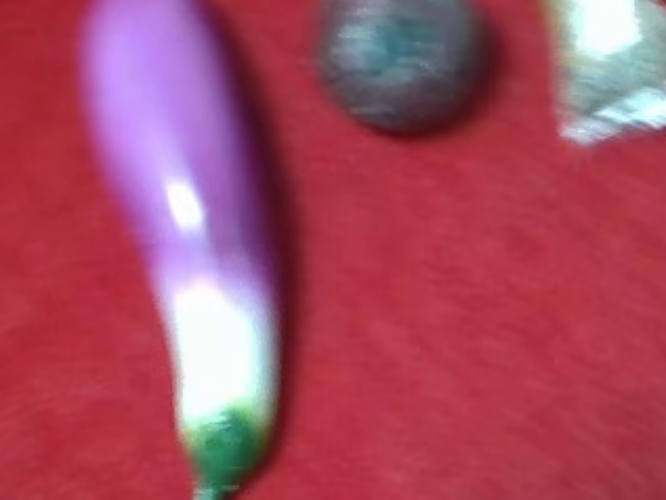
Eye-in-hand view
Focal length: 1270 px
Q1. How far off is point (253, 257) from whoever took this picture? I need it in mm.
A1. roughly 436 millimeters

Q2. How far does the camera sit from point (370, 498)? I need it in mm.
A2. roughly 443 millimeters

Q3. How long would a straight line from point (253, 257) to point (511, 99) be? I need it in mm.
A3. roughly 122 millimeters

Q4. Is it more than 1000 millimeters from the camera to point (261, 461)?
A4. no

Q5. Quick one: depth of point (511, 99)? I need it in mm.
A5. roughly 486 millimeters

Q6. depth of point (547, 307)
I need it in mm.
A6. roughly 465 millimeters

